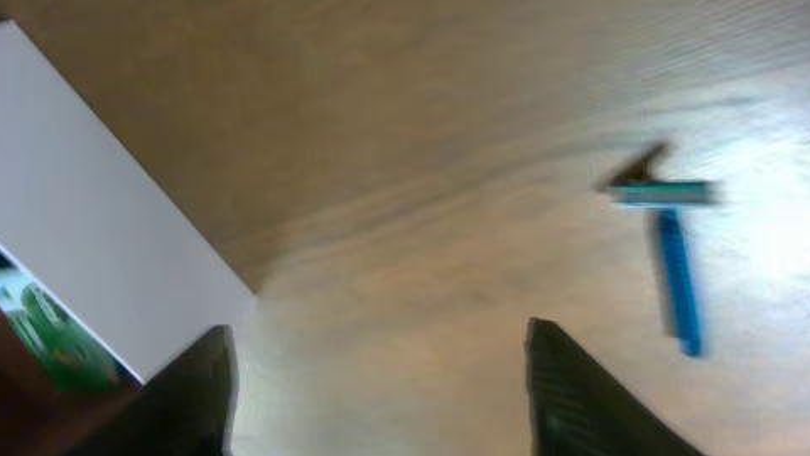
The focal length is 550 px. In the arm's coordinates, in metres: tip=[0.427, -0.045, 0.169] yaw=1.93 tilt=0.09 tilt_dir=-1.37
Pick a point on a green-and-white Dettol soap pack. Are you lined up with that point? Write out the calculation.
Green-and-white Dettol soap pack: at (80, 365)
Where the gripper would land: (401, 78)
Error right in the picture ≈ -0.179 m
Error up in the picture ≈ -0.168 m
Picture right, in the arm's axes = (cos(yaw), sin(yaw)) = (cos(1.93), sin(1.93)) = (-0.352, 0.936)
Picture up, in the arm's axes = (-sin(yaw), cos(yaw)) = (-0.936, -0.352)
Move = error right × picture right + error up × picture up = -0.179 × (-0.352, 0.936) + (-0.168) × (-0.936, -0.352) = (0.220, -0.108) m
Target = tip + move = (0.427, -0.045) + (0.220, -0.108) = (0.647, -0.153) m
Distance to move = √(0.220² + (-0.108)²) = 0.245 m
Lined up (within 0.02 m)? 0.245 ≥ 0.02, so no
